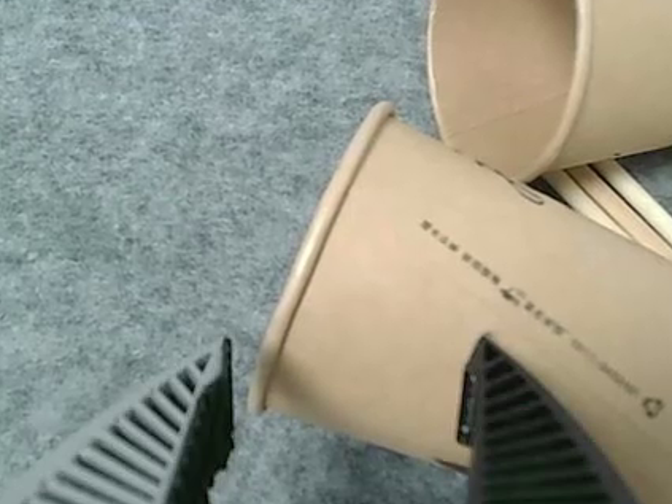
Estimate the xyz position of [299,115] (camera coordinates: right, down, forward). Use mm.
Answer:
(-11, -43, 223)

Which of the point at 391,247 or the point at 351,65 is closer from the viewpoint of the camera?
the point at 391,247

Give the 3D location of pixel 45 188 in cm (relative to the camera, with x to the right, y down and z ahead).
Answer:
(-8.7, -1.9, 20.9)

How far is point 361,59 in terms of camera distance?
0.235m

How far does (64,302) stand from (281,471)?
7.4 centimetres

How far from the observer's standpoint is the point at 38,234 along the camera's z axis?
0.659 feet

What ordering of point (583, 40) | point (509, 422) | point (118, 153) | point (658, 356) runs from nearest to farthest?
point (509, 422) < point (658, 356) < point (583, 40) < point (118, 153)

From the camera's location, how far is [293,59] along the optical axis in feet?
0.772

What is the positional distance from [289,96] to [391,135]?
9.8cm

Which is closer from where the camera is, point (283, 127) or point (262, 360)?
point (262, 360)

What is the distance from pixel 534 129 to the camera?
0.669ft

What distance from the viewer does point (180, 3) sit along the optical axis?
0.813 ft

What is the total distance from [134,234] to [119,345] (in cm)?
3.4

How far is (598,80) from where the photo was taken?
6.23 inches

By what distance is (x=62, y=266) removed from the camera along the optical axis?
0.196 meters

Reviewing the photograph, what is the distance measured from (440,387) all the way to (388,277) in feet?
0.070

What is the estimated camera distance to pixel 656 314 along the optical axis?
0.129 metres

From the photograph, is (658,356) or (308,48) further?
(308,48)

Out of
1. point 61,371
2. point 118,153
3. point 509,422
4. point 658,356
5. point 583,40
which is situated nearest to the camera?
point 509,422

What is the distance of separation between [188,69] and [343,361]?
0.141 metres

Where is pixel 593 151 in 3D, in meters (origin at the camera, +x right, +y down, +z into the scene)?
(0.062, -0.024, 0.177)

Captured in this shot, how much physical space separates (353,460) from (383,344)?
0.056m

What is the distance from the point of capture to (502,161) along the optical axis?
19.6 centimetres
